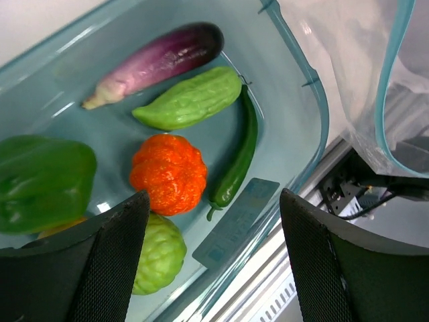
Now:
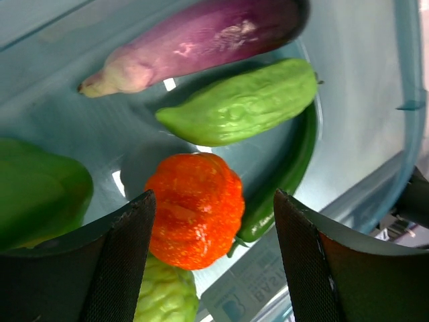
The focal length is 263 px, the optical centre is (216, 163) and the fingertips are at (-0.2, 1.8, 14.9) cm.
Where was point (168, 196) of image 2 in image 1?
[146, 158]
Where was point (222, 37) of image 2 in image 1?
[166, 58]
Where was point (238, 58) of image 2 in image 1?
[181, 71]
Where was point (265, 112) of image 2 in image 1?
[204, 99]
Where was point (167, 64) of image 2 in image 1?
[134, 79]
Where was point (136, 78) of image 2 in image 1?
[116, 90]
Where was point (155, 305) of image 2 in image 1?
[149, 238]
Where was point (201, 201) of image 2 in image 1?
[167, 155]
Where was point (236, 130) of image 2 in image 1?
[186, 113]
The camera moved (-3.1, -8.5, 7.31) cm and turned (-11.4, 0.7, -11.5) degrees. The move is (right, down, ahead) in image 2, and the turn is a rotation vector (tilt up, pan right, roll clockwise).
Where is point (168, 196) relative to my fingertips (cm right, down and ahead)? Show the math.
In image 1: (146, 158)
Lens distortion: small
Corrected for the turn = (146, 158) rotated by (11.4, -0.7, 11.5) degrees = (148, 90)
Disparity in y = 90 - 196 = -106 px
Pixels from centre = 90 - 163 = -73 px
Depth = (focal length × move down - pixels from centre × move ahead) / disparity = (263 × (-8.5) - (-73) × 7.31) / (-106) = (-2235.5 - (-533.63)) / (-106) = -1701.87 / (-106) = 16.1 cm
Right of the camera = (x - centre x) × depth / focal length = (168 - 216) × 16.1 / 263 = -2.9 cm
Down from the camera = (y - centre y) × depth / focal length = (196 - 163) × 16.1 / 263 = 2.0 cm
Offset = (right, down, depth) - fingertips = (-2.9, 2.0, 16.1) - (-0.2, 1.8, 14.9) = (-2.7, 0.2, 1.2) cm
Between the fingers? maybe
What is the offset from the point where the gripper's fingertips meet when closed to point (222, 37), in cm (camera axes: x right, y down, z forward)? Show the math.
In image 1: (166, 58)
Lens distortion: small
Corrected for the turn = (166, 58) rotated by (11.4, -0.7, 11.5) degrees = (187, -18)
Disparity in y = -18 - 37 = -55 px
Pixels from centre = -18 - 163 = -181 px
Depth = (focal length × move down - pixels from centre × move ahead) / disparity = (263 × (-8.5) - (-181) × 7.31) / (-55) = (-2235.5 - (-1323.11)) / (-55) = -912.39 / (-55) = 16.6 cm
Right of the camera = (x - centre x) × depth / focal length = (222 - 216) × 16.6 / 263 = 0.4 cm
Down from the camera = (y - centre y) × depth / focal length = (37 - 163) × 16.6 / 263 = -8.0 cm
Offset = (right, down, depth) - fingertips = (0.4, -8.0, 16.6) - (-0.2, 1.8, 14.9) = (0.6, -9.8, 1.7) cm
Between the fingers? no
